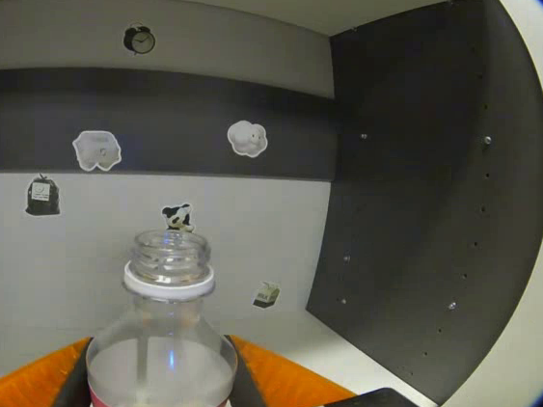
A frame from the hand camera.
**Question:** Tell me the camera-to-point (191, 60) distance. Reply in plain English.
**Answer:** Approximately 0.281 meters.

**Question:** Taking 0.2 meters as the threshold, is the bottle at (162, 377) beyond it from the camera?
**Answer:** Nope.

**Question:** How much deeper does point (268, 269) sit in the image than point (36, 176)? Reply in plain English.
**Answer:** Just about 0.146 meters.

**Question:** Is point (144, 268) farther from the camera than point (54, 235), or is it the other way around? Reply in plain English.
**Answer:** The more distant is point (54, 235).

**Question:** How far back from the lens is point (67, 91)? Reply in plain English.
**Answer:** Around 0.224 meters.

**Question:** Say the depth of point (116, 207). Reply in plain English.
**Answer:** Looks like 0.266 meters.

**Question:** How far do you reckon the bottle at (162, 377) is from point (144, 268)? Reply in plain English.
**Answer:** Straight line: 0.047 meters.

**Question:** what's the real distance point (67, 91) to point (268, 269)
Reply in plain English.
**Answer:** It's about 0.314 meters.

